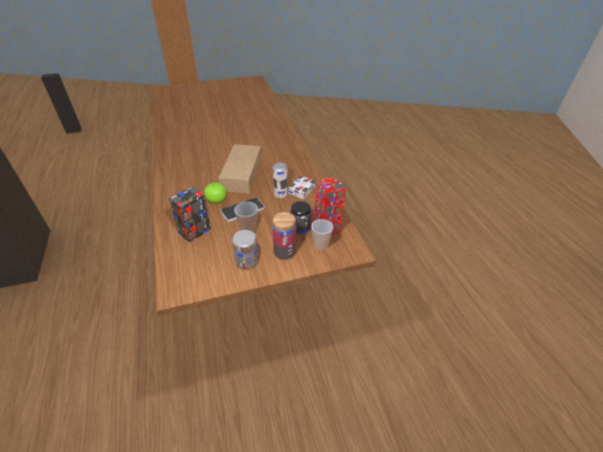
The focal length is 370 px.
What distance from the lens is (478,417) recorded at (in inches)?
63.27

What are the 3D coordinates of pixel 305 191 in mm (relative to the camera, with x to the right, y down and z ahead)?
(16, -133, 1419)

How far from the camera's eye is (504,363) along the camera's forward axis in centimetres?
179.3

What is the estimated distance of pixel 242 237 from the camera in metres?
1.110

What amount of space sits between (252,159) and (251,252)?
0.532 meters

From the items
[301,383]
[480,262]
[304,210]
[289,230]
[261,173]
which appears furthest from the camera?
[480,262]

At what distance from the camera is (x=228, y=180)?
4.636ft

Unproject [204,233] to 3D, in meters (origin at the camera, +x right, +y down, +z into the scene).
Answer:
(-0.334, 0.024, 1.275)

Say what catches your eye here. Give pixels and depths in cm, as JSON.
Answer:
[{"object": "box", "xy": [301, 186], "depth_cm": 143.9}, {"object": "cup", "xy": [321, 238], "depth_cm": 118.5}]

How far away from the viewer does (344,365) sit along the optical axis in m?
1.766

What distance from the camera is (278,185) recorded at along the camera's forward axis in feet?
4.536

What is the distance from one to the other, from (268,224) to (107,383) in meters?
1.113

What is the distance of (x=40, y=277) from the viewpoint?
2.114 meters

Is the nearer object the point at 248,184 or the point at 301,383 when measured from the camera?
the point at 248,184

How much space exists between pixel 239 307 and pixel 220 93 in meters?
1.221

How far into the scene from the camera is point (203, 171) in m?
1.549

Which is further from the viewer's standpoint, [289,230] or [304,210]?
[304,210]

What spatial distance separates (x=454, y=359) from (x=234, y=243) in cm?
133.0
